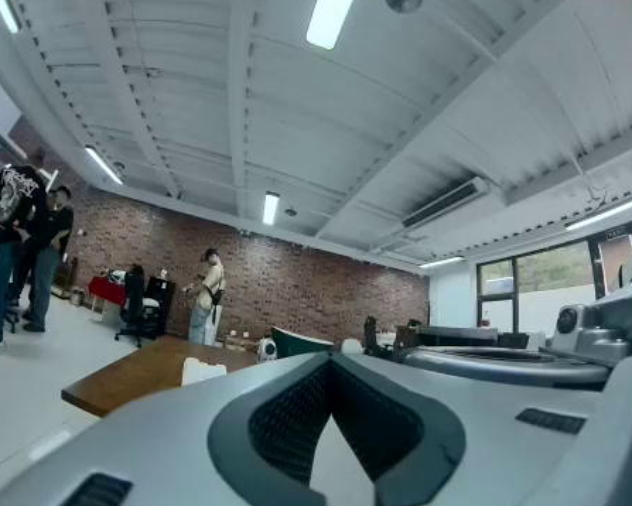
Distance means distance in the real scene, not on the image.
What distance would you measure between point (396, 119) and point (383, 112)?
0.142 meters

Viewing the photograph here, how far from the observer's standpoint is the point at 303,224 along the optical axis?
437.3cm

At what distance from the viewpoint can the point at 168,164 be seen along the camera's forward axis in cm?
291.8

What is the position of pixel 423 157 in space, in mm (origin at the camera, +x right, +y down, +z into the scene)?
(1147, -1026, 1986)

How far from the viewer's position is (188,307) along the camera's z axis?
369.8 cm

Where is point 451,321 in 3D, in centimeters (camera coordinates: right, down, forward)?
(312.5, 164.5, 429.6)

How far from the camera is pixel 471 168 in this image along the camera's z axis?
1935 millimetres

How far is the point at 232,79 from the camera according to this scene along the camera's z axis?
1351 mm

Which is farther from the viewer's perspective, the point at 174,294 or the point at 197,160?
the point at 174,294

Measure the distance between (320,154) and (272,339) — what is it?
2.827m

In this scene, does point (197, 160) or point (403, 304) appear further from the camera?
point (403, 304)

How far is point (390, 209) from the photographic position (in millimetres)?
3170

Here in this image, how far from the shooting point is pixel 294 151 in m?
2.338

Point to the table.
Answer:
[143, 375]

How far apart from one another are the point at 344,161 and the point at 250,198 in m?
1.932

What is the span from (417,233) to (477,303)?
7.626ft

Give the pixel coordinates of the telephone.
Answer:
(202,372)

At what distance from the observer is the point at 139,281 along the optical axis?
8.542 ft

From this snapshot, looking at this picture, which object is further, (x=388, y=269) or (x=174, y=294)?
(x=388, y=269)
